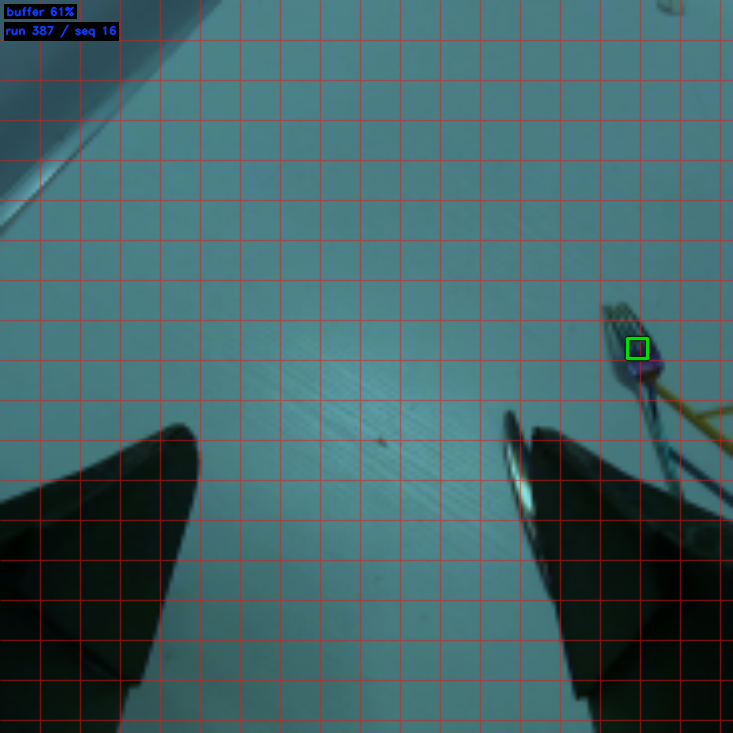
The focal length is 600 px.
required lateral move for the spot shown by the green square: right
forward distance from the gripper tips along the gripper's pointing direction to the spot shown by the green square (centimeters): 18.6
